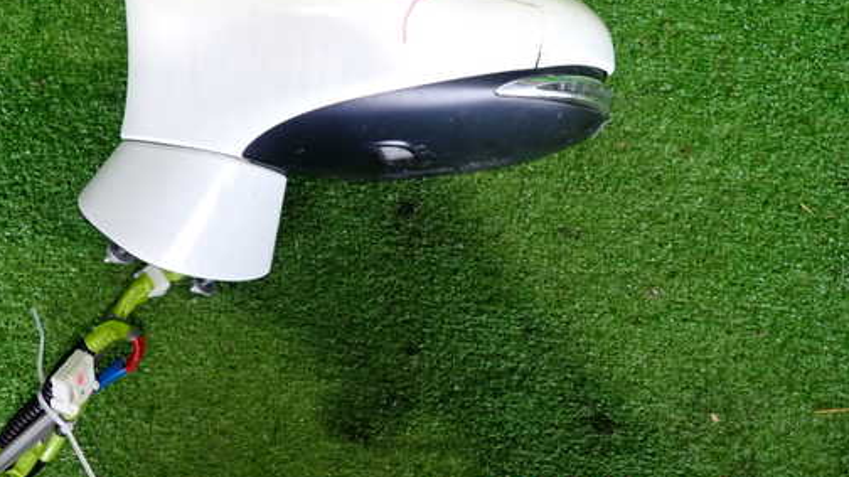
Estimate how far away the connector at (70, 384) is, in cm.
43.3
